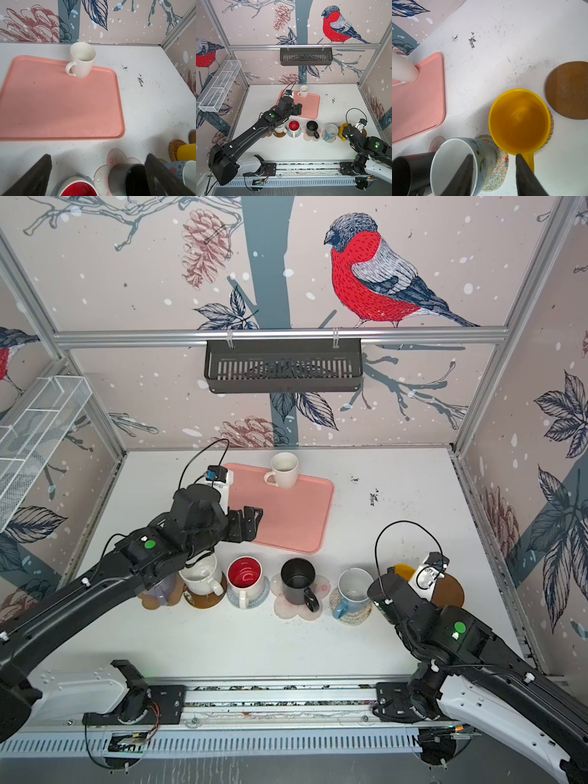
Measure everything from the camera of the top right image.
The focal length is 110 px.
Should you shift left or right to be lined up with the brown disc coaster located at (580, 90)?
Right.
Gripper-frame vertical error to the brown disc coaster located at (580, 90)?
4 millimeters up.
